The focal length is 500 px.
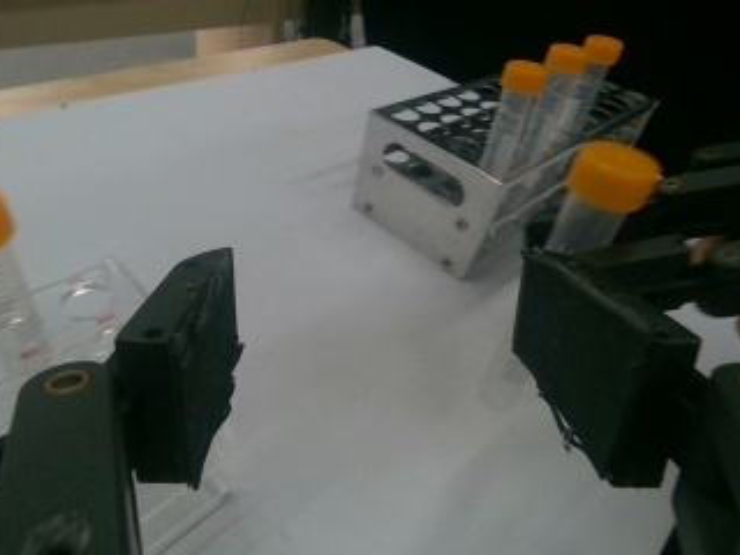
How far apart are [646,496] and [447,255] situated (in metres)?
0.163

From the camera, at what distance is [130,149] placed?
37.5 cm

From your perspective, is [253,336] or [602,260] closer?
[602,260]

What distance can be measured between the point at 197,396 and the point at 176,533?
14.3 centimetres

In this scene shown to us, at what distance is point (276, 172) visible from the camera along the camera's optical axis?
38.6 cm

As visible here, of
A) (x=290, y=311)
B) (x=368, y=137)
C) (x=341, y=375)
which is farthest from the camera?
(x=368, y=137)

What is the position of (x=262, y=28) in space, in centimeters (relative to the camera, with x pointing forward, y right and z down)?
(171.8, -37.6, -86.7)

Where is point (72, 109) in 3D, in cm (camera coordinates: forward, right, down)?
(40.3, -25.2, -14.2)

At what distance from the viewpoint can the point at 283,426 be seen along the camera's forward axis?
0.750 feet

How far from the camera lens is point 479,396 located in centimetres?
26.4

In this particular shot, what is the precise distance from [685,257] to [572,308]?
0.076m

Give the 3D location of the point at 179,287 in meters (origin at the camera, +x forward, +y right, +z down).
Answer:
(0.082, -0.032, 0.002)

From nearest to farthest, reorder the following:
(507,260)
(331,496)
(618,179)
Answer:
(618,179), (331,496), (507,260)

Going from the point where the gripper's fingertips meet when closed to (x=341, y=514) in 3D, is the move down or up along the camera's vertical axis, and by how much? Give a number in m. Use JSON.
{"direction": "down", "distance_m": 0.095}

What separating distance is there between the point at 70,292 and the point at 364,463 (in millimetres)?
140

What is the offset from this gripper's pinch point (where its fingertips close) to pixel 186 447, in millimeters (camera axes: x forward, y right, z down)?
(-40, -27, 23)

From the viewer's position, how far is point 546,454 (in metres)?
0.246

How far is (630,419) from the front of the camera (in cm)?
7.3

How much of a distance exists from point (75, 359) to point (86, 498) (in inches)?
4.92

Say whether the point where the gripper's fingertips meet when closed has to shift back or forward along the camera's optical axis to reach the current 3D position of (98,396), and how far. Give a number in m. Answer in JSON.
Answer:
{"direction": "back", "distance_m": 0.050}

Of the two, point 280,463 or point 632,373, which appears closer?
point 632,373

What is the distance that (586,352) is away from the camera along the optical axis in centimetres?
8.3

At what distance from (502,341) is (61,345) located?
227mm

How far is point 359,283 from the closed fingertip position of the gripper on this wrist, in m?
0.198

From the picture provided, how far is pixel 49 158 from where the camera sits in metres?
0.347

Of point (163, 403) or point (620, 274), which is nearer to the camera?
point (163, 403)

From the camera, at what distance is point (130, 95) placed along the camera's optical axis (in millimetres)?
436
